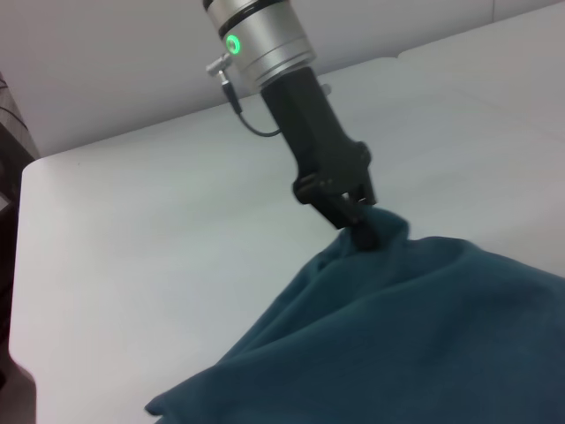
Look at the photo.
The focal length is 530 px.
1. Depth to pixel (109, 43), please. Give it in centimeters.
72.0 cm
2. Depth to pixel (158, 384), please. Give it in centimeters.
40.5 cm
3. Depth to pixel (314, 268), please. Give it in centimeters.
45.4 cm
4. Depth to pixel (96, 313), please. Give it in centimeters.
48.3 cm
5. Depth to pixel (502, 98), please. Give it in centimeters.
66.9 cm
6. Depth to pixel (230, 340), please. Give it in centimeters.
42.8 cm
